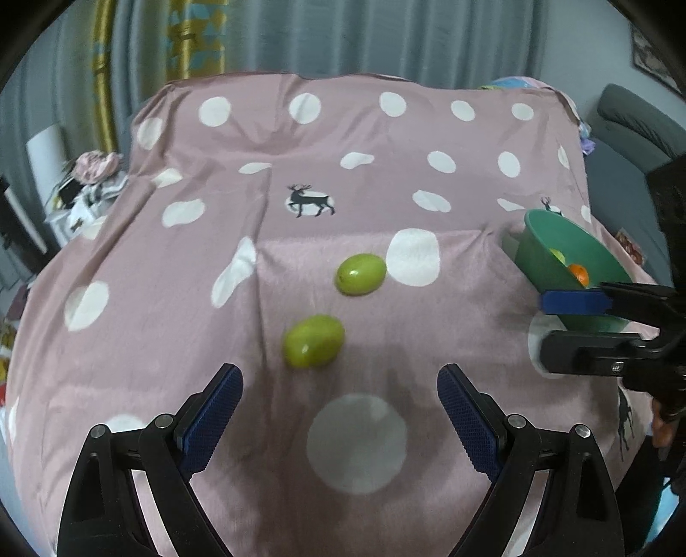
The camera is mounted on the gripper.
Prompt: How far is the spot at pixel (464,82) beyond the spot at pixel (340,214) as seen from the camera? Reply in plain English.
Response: Roughly 45.9 centimetres farther from the camera.

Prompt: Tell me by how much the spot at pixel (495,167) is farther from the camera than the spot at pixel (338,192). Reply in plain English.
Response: The spot at pixel (495,167) is 12.8 centimetres farther back.

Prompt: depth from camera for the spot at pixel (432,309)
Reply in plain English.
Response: 24.0 centimetres from the camera.

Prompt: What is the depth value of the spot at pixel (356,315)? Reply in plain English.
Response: It's about 22.7 centimetres away.

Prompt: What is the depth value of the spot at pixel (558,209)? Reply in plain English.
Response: The spot at pixel (558,209) sits about 48.2 centimetres away.

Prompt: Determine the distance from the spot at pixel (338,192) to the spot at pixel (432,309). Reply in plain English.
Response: My estimate is 24.4 centimetres.

